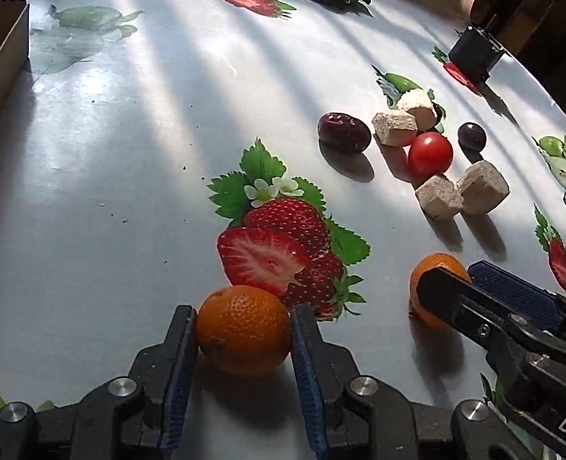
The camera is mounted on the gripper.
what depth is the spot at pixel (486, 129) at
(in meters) about 0.324 meters
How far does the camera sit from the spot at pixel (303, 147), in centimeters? about 20.0 centimeters
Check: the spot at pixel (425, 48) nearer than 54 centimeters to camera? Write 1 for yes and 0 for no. 1
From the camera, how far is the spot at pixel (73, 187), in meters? about 0.137 meters
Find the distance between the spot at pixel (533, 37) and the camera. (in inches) about 38.4 inches
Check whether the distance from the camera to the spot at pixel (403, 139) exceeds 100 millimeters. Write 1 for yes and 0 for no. 1
